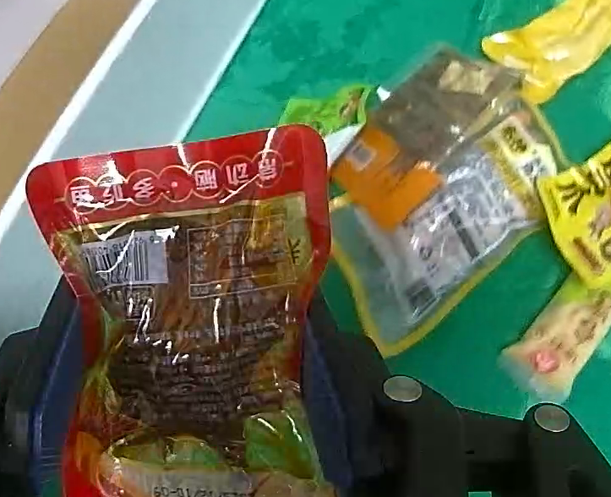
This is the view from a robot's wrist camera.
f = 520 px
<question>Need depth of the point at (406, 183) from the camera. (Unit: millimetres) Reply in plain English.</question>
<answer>Somewhere near 275 mm.</answer>
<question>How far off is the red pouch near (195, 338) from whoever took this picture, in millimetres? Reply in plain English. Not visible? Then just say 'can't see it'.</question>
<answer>The red pouch near (195, 338) sits about 113 mm away.</answer>
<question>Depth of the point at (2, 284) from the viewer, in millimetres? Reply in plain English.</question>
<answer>I'd estimate 285 mm.</answer>
